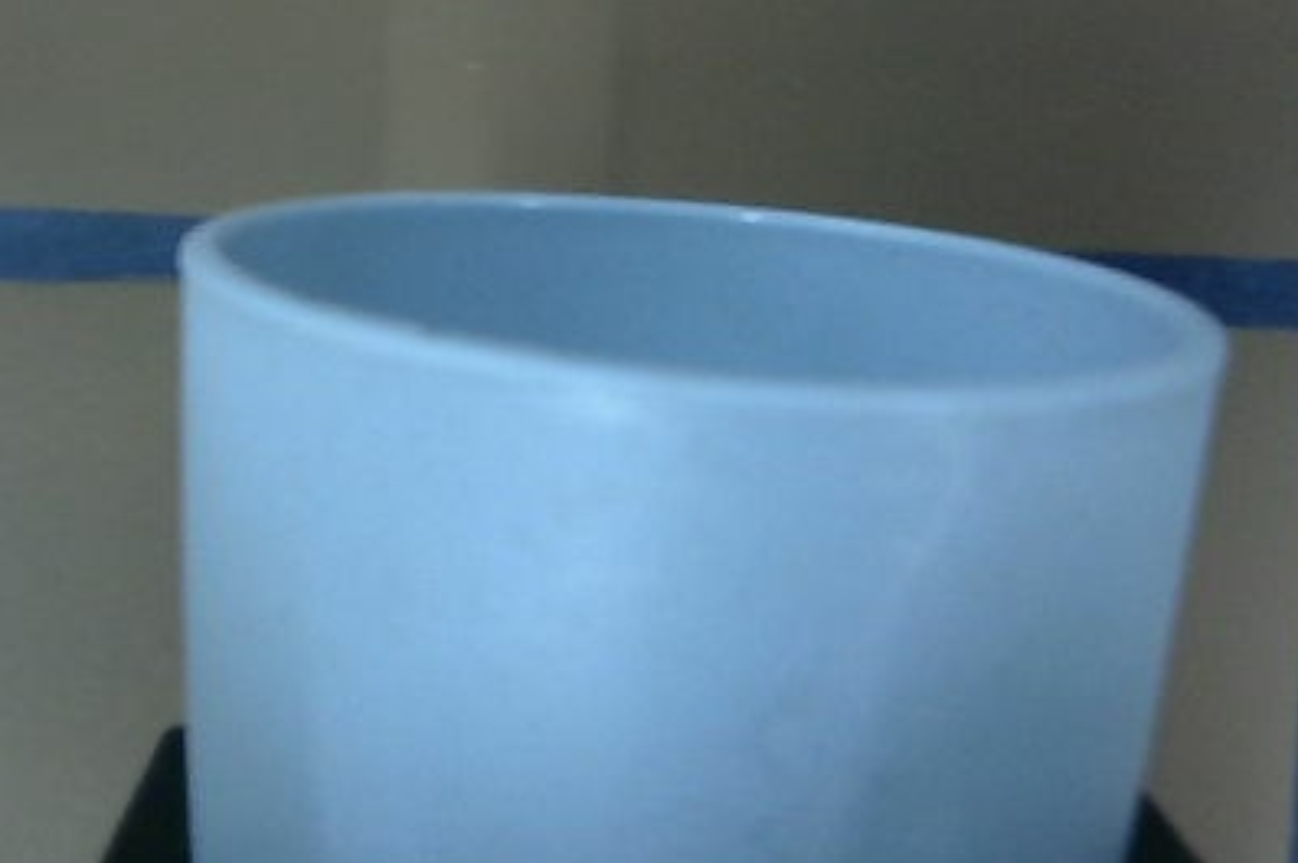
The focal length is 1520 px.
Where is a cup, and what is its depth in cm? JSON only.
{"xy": [684, 576], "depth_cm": 9.8}
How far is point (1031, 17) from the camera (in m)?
0.208
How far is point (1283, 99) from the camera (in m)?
0.212
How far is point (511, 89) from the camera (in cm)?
20.3
